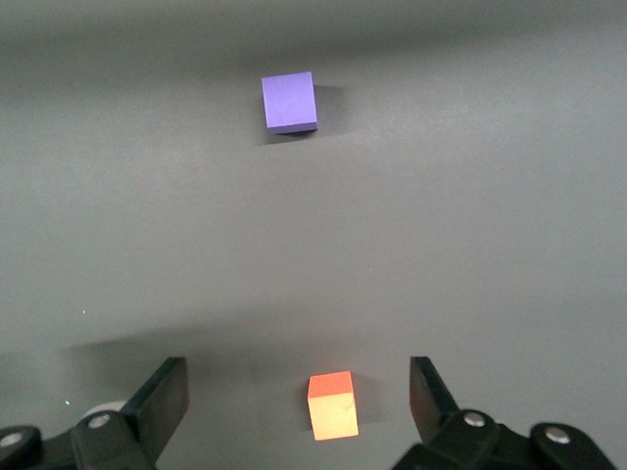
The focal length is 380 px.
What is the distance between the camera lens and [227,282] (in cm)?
55.4

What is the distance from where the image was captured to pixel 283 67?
0.51 m

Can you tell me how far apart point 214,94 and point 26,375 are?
52.1 centimetres

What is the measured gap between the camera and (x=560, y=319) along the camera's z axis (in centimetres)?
54.3

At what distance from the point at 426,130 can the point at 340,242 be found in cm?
19.4

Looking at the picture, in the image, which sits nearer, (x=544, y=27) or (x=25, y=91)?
(x=544, y=27)

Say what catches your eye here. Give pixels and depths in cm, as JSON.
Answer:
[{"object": "orange block", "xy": [332, 403], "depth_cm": 51.4}, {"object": "purple block", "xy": [291, 101], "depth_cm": 46.3}]

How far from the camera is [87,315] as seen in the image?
22.42 inches

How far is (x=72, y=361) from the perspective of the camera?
58.0 centimetres

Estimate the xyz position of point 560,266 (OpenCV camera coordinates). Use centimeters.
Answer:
(34.7, 4.3, 53.3)

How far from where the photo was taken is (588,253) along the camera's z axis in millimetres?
529

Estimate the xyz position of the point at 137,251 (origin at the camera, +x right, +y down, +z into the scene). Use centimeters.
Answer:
(-26.1, 2.1, 55.3)

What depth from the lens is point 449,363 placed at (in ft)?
1.83

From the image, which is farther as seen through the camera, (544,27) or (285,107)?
(544,27)

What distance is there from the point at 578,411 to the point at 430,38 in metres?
0.58

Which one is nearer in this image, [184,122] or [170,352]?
[184,122]

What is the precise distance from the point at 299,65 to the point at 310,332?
0.38 m

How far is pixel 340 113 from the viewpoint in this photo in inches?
20.37
